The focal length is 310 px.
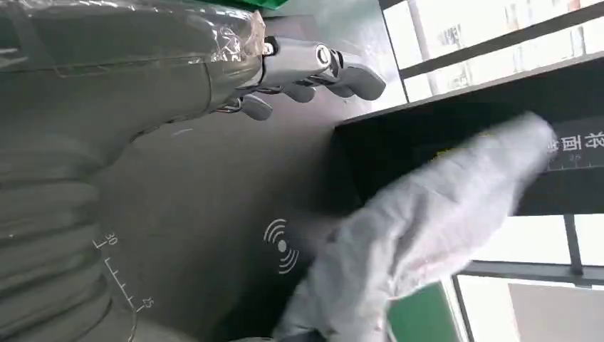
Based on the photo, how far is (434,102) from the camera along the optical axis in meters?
0.32

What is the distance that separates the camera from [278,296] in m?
0.28

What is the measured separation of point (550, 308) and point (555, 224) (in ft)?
1.89

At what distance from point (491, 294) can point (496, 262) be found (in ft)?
0.99

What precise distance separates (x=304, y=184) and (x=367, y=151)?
0.11 m

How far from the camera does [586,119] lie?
262mm

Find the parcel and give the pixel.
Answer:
(421,228)

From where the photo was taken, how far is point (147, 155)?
0.20 metres

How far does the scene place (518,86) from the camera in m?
0.28

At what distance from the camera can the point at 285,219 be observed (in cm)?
30.3

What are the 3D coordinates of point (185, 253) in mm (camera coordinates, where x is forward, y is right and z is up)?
(211, -85, -56)

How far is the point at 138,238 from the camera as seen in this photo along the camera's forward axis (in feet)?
0.61

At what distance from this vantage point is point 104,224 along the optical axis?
174 mm

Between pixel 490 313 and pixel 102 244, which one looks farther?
pixel 490 313

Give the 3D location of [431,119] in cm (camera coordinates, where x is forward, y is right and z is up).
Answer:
(33.2, 13.6, 5.8)

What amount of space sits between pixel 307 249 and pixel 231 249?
4.10 inches

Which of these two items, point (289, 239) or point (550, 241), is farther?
point (550, 241)

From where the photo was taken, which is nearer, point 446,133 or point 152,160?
point 152,160
